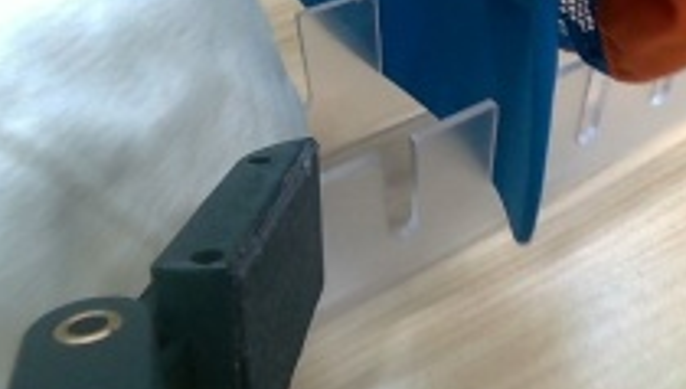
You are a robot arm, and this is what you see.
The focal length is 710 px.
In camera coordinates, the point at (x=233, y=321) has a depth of 7.3 cm.
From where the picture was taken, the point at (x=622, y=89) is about 22.6 cm away.
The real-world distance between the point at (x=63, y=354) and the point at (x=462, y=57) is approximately 16.1 cm.
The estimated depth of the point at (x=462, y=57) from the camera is 20.6 cm.
